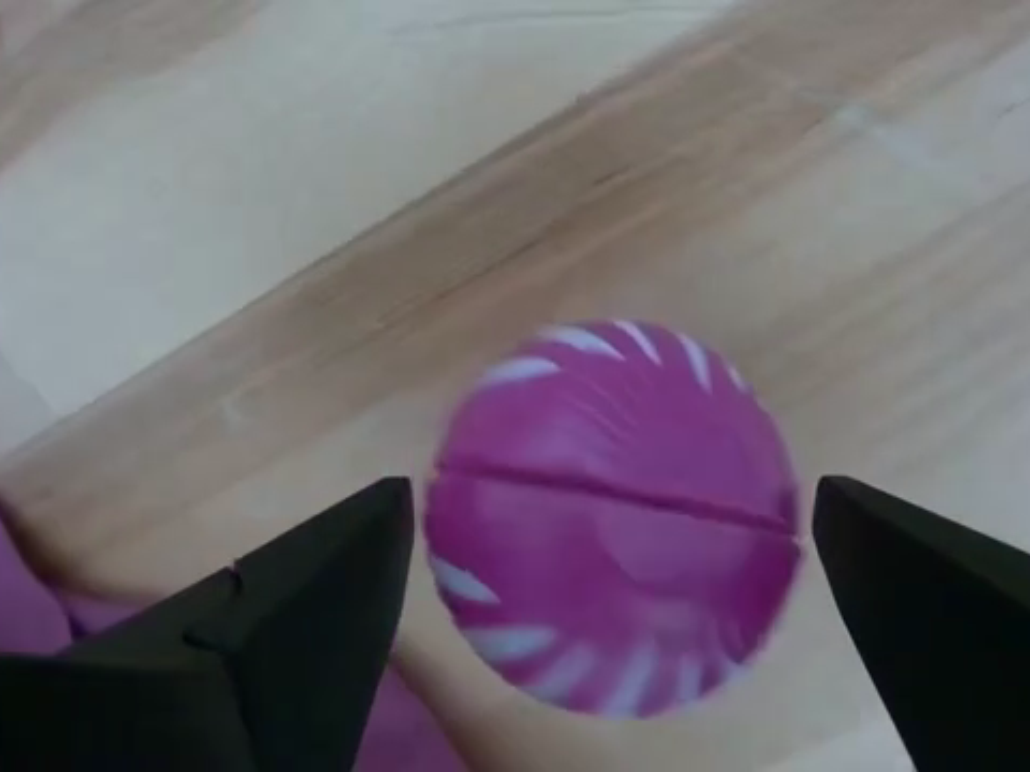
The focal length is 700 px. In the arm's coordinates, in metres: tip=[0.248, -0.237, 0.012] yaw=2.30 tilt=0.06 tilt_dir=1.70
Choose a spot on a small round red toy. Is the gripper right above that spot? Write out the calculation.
Small round red toy: at (610, 526)
Spot straight below the gripper: (621, 513)
Error right in the picture ≈ -0.004 m
Error up in the picture ≈ 0.012 m
Picture right, in the arm's axes = (cos(yaw), sin(yaw)) = (cos(2.30), sin(2.30)) = (-0.666, 0.746)
Picture up, in the arm's axes = (-sin(yaw), cos(yaw)) = (-0.746, -0.666)
Move = error right × picture right + error up × picture up = -0.004 × (-0.666, 0.746) + 0.012 × (-0.746, -0.666) = (-0.006, -0.011) m
New position = tip + move = (0.248, -0.237) + (-0.006, -0.011) = (0.242, -0.248) m
Length of the move = √((-0.006)² + (-0.011)²) = 0.013 m
Lined up (within 0.02 m)? 0.013 < 0.02, so yes
